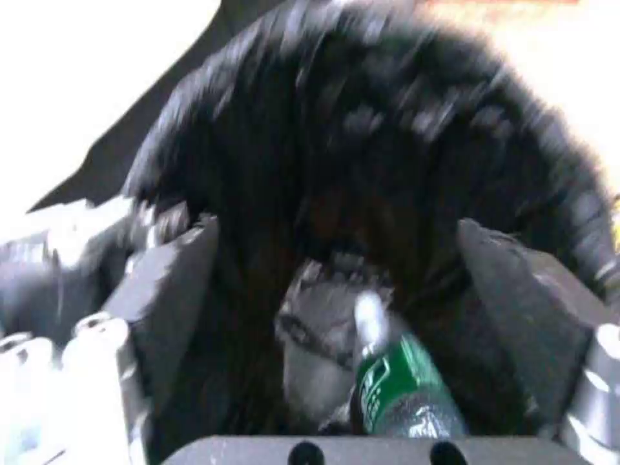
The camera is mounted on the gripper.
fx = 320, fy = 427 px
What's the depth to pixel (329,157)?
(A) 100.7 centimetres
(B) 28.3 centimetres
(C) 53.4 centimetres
B

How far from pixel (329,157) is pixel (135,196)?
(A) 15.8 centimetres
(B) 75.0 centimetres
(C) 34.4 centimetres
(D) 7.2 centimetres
A

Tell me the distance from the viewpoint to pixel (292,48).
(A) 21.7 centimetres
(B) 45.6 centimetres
A

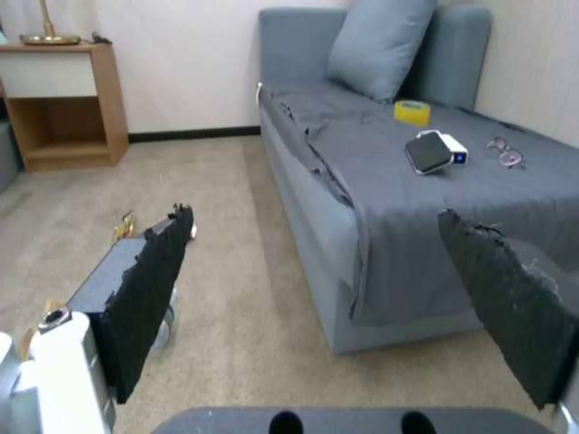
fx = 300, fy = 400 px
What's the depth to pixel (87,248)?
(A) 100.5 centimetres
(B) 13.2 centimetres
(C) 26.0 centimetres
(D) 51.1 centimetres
A

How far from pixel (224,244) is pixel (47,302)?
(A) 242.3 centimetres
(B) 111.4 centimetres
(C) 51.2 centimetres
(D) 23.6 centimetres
C

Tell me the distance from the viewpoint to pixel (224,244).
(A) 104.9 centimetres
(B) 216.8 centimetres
A

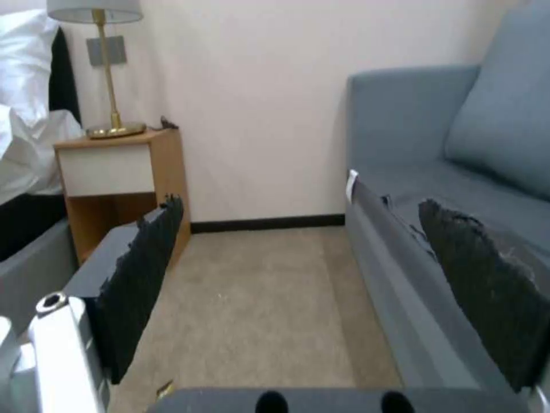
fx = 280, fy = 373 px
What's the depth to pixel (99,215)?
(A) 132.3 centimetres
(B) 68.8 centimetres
A

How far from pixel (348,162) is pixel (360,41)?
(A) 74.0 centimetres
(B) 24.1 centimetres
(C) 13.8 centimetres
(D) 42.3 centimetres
D

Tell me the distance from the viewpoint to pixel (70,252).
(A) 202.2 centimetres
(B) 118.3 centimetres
B

